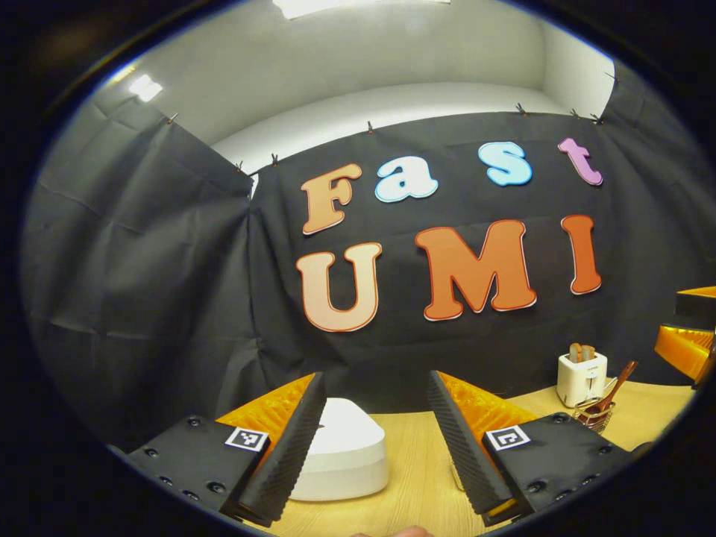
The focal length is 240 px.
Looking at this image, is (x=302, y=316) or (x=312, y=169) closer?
(x=302, y=316)

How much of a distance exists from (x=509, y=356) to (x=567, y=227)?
0.28m

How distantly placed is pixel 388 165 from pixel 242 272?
504 mm

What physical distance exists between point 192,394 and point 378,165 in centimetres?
75.8

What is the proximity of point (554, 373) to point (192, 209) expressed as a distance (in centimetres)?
96.6

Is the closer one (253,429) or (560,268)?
(253,429)

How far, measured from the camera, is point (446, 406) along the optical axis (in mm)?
96

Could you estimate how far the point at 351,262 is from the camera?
0.47 metres

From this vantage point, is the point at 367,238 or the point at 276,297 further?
the point at 276,297

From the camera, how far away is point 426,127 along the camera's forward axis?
0.49m

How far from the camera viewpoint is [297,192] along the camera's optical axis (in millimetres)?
611

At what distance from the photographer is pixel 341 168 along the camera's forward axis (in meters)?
0.56

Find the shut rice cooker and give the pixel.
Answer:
(341, 452)

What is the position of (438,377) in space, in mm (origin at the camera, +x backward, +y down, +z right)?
(-127, 77, 49)

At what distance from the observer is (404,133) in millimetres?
513

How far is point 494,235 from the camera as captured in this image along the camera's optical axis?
350 millimetres

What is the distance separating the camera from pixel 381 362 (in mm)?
393

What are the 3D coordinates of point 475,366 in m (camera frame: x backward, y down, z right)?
(-0.320, 0.179, 0.186)
